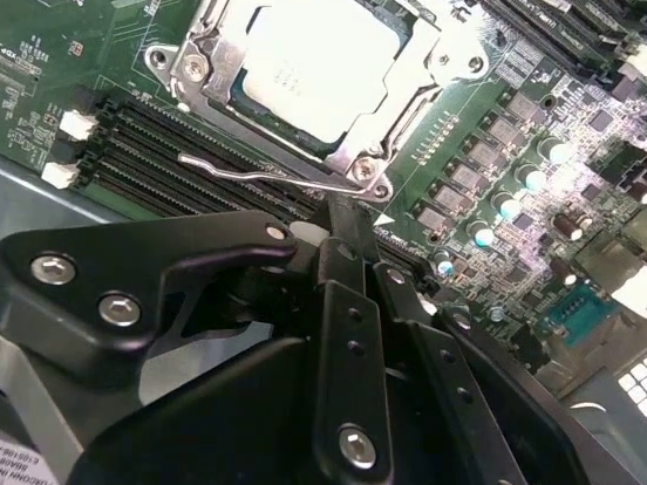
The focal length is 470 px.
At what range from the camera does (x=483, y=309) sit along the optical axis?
0.221 meters

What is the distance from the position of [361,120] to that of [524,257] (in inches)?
3.91

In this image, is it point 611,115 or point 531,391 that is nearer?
point 531,391

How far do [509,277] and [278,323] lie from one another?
0.137 metres

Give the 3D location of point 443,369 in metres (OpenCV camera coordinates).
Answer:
(0.023, 0.024, 0.088)

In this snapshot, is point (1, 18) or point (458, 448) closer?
point (458, 448)

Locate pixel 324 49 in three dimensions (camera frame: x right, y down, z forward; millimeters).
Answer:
(0, -64, 153)

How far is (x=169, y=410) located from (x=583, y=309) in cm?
20.4

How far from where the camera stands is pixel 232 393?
0.071m

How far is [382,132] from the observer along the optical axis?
0.561 ft

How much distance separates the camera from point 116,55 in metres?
0.159

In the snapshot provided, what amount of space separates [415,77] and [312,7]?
42mm

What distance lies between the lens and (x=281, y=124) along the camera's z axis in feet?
0.552

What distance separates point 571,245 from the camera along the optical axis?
20.5 cm

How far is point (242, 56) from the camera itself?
0.154 metres

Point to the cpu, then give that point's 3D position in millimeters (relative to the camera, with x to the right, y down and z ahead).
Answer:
(317, 54), at (-2, -63, 154)

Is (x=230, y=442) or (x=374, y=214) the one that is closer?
(x=230, y=442)

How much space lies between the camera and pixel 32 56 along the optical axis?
0.517 feet

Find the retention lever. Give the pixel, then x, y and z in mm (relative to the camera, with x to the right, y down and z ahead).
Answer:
[277, 176], at (-18, -26, 182)
